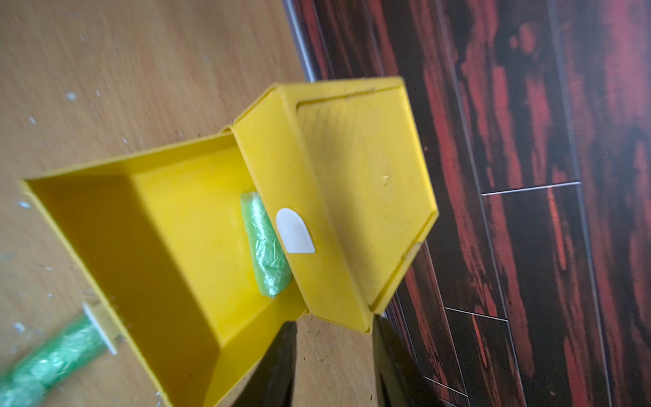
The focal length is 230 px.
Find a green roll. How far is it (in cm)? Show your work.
Position in the image: (272, 270)
Endpoints: (246, 193), (279, 292)
Size in pixels = √((279 − 246)² + (292 − 193)²) = 104 px
Real size ≈ 11.0 cm
Depth = focal length × real size / size in pixels = 230 × 11.0 / 104 = 24.3 cm
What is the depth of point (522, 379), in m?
0.43
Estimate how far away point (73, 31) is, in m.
0.24
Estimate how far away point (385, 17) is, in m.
0.39
